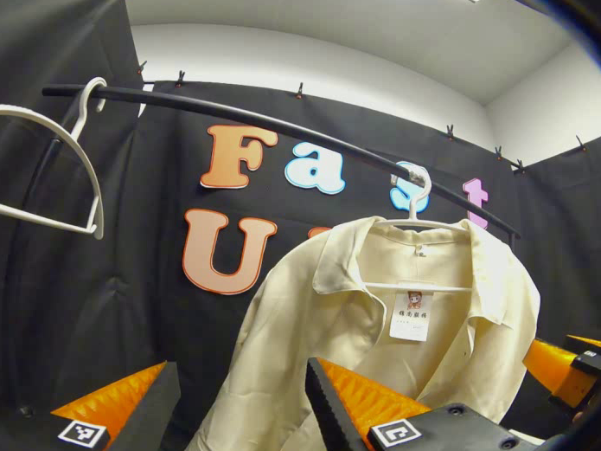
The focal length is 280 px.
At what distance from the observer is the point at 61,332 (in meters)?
0.496

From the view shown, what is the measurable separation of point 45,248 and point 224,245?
0.565 m

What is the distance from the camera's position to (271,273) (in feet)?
1.285

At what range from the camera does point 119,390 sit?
0.085m

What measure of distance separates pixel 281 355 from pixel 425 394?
0.242 metres

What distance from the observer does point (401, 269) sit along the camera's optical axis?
0.400 m

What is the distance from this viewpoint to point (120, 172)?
33.17 inches

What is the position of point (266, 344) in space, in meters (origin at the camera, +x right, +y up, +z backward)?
(-0.040, -0.186, -0.347)

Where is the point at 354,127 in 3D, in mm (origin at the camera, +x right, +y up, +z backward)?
(248, 474, -1119)

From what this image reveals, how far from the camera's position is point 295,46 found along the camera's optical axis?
1873mm

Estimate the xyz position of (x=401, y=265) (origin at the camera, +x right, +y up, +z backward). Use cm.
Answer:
(15.8, -6.6, -40.3)

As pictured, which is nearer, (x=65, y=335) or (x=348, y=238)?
(x=348, y=238)

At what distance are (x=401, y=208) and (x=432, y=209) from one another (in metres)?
0.156

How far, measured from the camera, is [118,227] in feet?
2.698

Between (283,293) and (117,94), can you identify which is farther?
(283,293)

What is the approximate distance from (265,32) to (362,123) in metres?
1.663

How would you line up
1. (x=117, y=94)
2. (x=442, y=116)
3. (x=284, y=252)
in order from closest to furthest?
(x=117, y=94), (x=284, y=252), (x=442, y=116)

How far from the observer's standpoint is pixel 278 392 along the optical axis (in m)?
0.327

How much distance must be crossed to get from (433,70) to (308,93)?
183.8 centimetres

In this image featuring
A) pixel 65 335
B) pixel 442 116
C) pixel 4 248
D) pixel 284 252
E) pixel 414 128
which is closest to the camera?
pixel 4 248

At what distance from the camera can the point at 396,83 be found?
1.996 meters

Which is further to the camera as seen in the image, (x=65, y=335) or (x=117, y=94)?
(x=65, y=335)

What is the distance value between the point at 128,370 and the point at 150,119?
3.724ft
